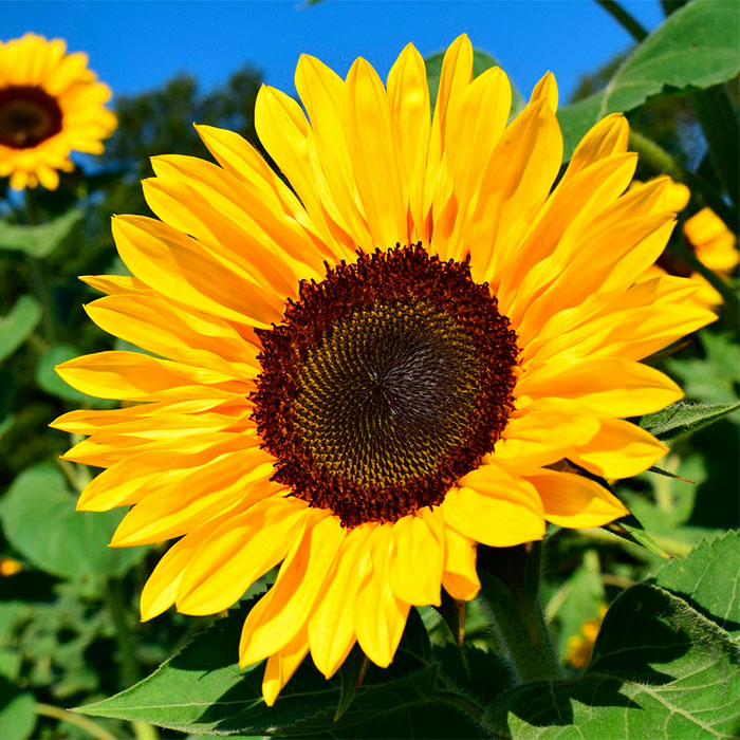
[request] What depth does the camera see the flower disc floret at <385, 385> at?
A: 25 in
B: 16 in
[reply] B
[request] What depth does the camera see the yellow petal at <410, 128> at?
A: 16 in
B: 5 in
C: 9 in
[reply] A
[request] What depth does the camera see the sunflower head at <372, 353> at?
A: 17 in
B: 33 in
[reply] A
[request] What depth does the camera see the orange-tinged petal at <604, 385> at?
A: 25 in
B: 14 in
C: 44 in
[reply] B
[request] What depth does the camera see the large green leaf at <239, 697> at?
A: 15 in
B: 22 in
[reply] A
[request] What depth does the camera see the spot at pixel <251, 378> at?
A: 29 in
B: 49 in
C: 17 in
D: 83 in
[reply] C
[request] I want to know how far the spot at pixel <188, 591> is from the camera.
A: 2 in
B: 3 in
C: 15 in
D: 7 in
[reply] C
